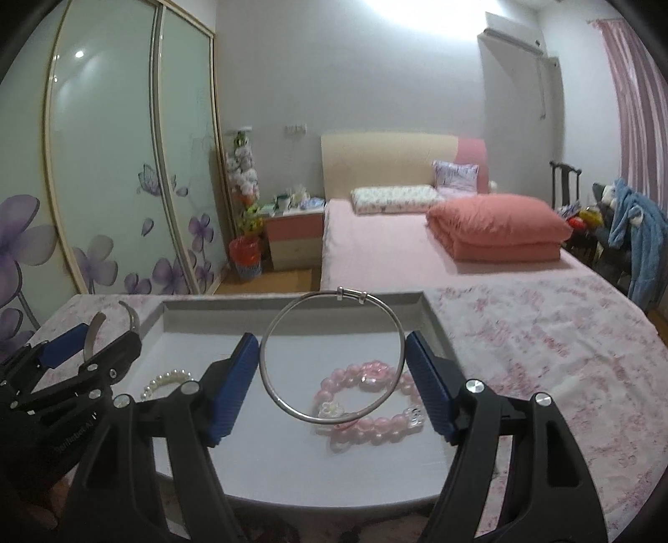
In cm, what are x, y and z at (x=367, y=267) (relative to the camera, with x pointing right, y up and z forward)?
(14.5, 2.3, 107.0)

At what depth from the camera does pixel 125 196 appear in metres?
0.92

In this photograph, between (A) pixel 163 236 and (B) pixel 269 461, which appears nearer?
(B) pixel 269 461

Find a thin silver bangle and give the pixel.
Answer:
[272, 334]

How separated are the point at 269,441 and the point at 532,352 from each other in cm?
26.6

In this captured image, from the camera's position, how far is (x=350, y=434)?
0.16m

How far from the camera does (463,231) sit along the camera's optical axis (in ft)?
3.19

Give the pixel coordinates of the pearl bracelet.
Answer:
(167, 380)

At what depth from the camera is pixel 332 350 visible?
246 millimetres

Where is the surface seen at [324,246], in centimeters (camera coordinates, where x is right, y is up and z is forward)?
(-4.4, 13.9, 135.5)

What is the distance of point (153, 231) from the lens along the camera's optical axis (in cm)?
116.7

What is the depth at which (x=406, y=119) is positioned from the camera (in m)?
1.82

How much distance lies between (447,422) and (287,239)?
1948mm

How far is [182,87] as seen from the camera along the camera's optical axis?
3.961ft

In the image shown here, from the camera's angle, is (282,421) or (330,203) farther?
(330,203)

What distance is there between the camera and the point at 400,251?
1178 millimetres

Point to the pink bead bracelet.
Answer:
[372, 401]

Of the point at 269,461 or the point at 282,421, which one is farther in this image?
the point at 282,421

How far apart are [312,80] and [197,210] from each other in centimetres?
139.1

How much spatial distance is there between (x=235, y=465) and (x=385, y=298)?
0.714 ft

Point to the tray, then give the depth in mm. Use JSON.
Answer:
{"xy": [223, 321], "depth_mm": 281}
